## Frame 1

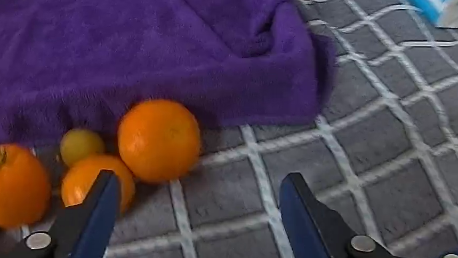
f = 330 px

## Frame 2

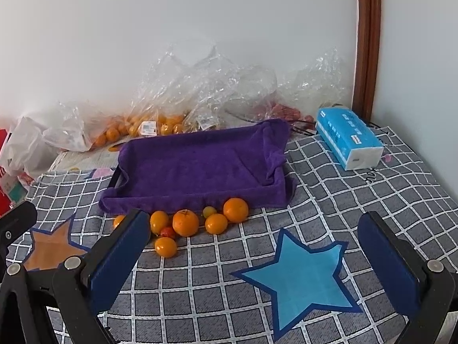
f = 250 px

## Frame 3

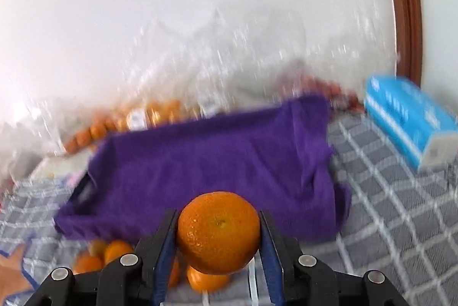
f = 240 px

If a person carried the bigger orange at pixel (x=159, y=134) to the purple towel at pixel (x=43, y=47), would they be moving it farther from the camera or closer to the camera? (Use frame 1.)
farther

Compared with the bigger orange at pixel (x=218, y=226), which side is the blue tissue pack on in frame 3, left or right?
right

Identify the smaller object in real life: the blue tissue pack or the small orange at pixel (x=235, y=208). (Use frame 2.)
the small orange

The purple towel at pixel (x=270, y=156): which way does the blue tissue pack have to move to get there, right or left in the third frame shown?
left

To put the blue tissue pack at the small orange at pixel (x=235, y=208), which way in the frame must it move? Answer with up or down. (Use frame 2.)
down

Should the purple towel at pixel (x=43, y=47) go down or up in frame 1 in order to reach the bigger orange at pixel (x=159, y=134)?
down

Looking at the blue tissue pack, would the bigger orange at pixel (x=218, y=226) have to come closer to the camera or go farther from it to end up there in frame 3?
farther

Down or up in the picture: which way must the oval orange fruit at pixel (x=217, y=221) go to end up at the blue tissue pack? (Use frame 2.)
up

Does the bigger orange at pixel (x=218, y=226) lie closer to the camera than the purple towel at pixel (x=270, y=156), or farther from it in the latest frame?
closer

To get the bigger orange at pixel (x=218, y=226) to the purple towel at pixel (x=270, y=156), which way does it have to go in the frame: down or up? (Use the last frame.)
up

